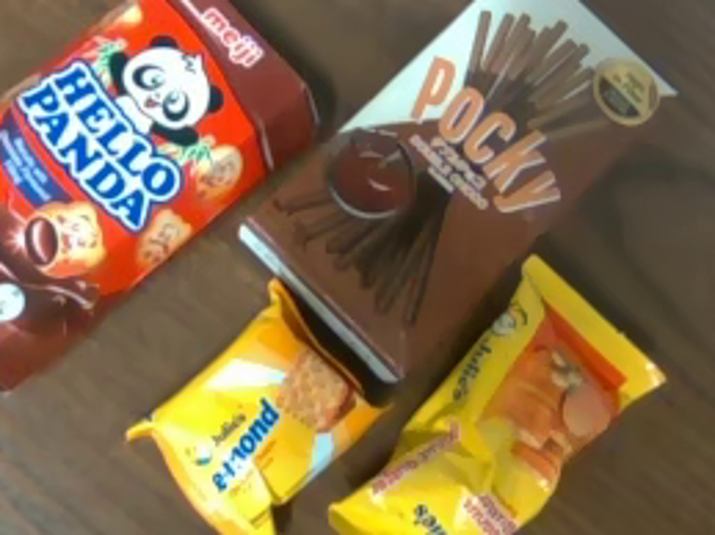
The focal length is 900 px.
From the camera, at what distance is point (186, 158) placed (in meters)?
0.287

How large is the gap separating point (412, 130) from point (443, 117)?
0.040 ft

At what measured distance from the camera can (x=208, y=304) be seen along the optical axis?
32.1 cm

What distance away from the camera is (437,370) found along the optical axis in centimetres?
34.2

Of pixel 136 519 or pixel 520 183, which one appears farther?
pixel 520 183

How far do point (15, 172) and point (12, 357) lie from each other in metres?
0.058

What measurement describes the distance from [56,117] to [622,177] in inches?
8.59

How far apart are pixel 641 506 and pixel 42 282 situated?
232 millimetres

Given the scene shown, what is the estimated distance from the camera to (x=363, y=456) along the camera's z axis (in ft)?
1.072

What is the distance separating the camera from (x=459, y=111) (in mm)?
332

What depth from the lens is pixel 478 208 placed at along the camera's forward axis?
327 mm

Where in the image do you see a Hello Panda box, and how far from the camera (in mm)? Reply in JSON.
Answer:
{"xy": [92, 169], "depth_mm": 277}

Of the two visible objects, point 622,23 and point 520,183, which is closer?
point 520,183

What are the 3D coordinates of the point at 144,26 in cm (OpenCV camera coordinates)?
(-7.0, -8.0, 29.3)

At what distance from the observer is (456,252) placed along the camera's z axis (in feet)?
1.055

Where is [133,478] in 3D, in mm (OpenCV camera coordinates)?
(-77, 74, 301)

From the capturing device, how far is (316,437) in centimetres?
29.6

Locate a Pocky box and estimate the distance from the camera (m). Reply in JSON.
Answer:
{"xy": [456, 166], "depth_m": 0.327}

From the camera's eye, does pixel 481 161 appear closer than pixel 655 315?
Yes
